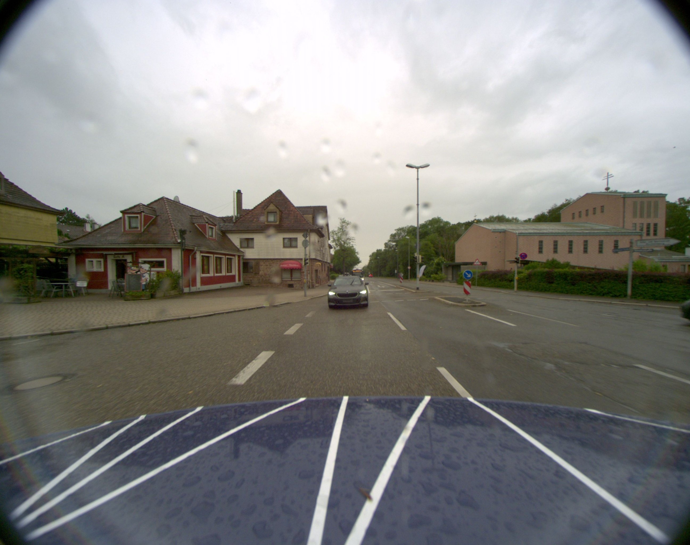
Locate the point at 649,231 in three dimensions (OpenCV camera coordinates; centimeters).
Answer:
(5529, -805, 4421)

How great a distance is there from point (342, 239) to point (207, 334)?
121 feet

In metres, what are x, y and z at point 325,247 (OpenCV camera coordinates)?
(-3.08, -4.13, 36.05)

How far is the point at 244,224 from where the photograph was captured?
26066 mm

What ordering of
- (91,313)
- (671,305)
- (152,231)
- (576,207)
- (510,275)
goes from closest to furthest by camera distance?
(91,313) < (671,305) < (152,231) < (510,275) < (576,207)

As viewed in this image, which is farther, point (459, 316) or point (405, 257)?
point (405, 257)

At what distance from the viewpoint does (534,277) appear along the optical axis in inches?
802

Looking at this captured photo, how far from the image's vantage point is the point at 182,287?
1564 cm

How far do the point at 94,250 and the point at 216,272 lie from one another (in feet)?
24.7

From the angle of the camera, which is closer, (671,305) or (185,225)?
(671,305)

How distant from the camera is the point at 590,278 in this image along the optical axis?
15989 mm

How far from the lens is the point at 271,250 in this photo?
25492 mm

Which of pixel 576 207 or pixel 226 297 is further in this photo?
pixel 576 207

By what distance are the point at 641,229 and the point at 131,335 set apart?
7160 centimetres

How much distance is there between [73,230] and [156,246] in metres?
45.9

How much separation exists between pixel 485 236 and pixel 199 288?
158 feet

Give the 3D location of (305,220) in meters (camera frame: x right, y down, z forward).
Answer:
(-4.43, -5.90, 26.26)

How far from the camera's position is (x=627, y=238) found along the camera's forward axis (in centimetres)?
4128

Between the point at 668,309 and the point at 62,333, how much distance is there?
80.3ft

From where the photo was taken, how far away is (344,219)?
153 feet

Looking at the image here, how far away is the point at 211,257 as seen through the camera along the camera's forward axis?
20152mm

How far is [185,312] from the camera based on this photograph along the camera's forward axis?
35.6ft

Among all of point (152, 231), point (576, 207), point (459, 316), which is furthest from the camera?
point (576, 207)
